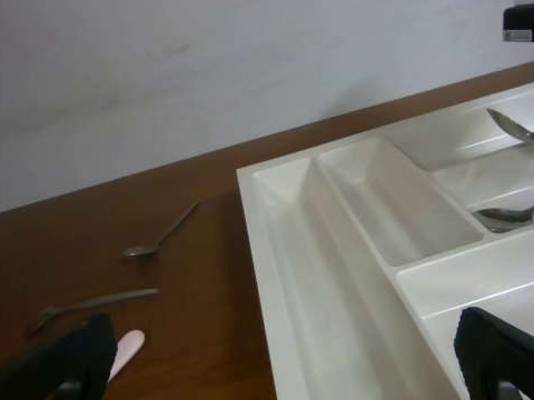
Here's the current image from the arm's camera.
The Euclidean distance from the gripper fingertips to the metal spoon at column 501, row 220 is 320 millimeters.
